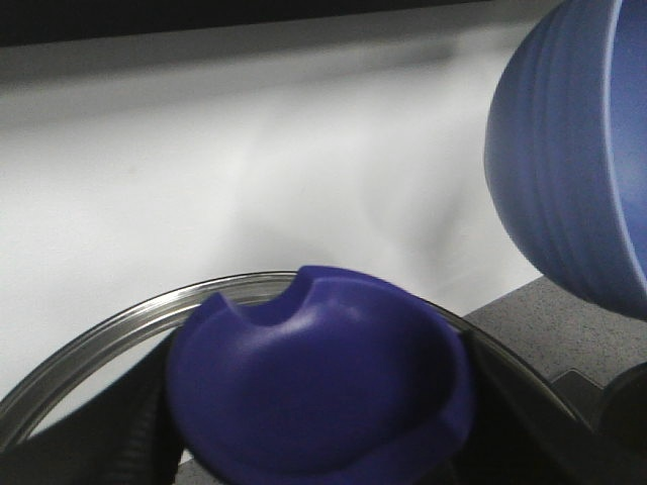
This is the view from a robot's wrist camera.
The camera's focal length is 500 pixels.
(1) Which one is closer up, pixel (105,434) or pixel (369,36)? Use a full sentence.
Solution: Checking pixel (105,434) against pixel (369,36), the one with less depth is pixel (105,434).
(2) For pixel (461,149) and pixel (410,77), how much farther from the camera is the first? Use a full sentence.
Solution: In this image, pixel (461,149) is behind pixel (410,77) by roughly 6 cm.
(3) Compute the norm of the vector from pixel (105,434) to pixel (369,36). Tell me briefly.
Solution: Straight-line distance, pixel (105,434) to pixel (369,36): 28 cm.
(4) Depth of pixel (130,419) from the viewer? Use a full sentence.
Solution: From where the picture was taken, pixel (130,419) is about 7 cm away.
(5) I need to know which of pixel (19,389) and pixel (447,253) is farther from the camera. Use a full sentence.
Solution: Seen from the camera, of pixel (19,389) and pixel (447,253) the further one is pixel (447,253).
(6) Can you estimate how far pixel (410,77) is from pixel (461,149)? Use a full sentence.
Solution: A string stretched from pixel (461,149) to pixel (410,77) would measure 9 cm.
